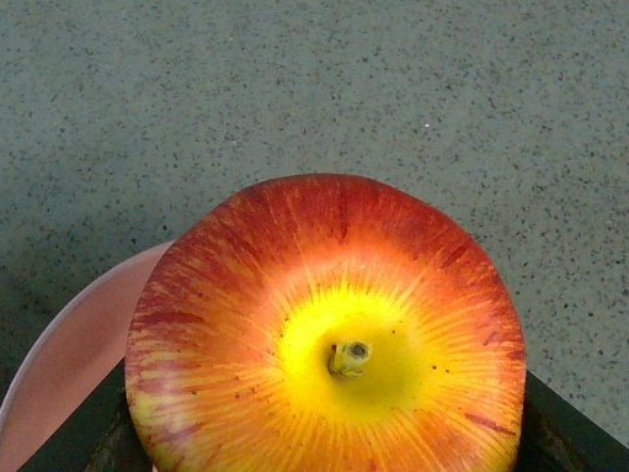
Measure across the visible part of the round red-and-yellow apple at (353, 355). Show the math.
True size ≈ 6.1 cm
Endpoints: (127, 355), (523, 355)
Size in pixels = 523 - 127 = 396 px
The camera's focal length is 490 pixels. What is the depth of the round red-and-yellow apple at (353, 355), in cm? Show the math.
Distance = focal length · true size / size in pixels = 490 · 6.1 / 396 = 7.5 cm
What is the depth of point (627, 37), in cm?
28.0
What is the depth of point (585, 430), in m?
0.072
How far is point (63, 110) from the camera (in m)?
0.239
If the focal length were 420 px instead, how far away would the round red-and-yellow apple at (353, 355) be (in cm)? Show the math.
Distance = focal length · true size / size in pixels = 420 · 6.1 / 396 = 6.5 cm
